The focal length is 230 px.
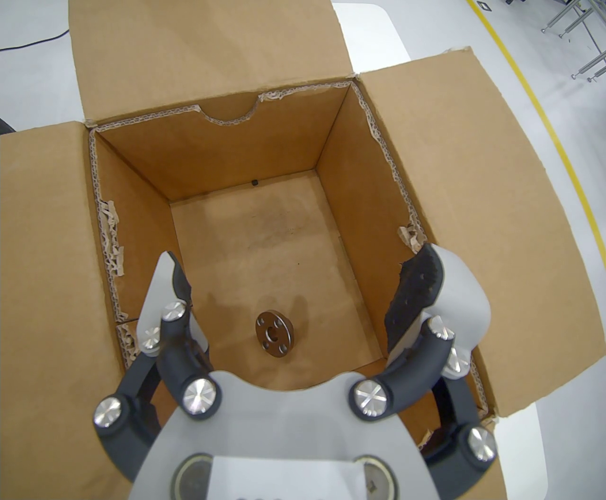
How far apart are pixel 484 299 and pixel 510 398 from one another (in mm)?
158

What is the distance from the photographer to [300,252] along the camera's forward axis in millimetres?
316

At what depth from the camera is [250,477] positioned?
4.3cm

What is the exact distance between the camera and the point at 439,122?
18.6 cm

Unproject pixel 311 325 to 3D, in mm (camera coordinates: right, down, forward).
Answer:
(19, 109, 299)

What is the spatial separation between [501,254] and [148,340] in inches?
9.21

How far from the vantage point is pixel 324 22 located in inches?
7.59

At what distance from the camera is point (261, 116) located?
21.0cm

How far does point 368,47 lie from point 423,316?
0.515 meters

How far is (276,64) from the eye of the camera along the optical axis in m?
0.186

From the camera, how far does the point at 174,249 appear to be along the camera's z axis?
0.278 metres

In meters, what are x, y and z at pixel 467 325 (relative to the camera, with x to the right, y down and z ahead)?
(0.057, 0.027, 0.072)

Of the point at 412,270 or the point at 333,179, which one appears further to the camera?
the point at 333,179

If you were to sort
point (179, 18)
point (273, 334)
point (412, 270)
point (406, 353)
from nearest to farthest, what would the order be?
point (406, 353) → point (412, 270) → point (179, 18) → point (273, 334)

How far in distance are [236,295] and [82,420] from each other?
18.6 centimetres

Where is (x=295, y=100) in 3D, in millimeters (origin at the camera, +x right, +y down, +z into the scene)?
(-1, -132, 202)

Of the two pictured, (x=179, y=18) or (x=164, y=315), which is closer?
(x=164, y=315)

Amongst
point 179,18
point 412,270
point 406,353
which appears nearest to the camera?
point 406,353

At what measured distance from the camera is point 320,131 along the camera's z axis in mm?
261

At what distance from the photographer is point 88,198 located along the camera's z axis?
149 millimetres

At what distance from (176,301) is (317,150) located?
27.0 centimetres

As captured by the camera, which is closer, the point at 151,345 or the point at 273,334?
the point at 151,345

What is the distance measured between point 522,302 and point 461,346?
0.492ft
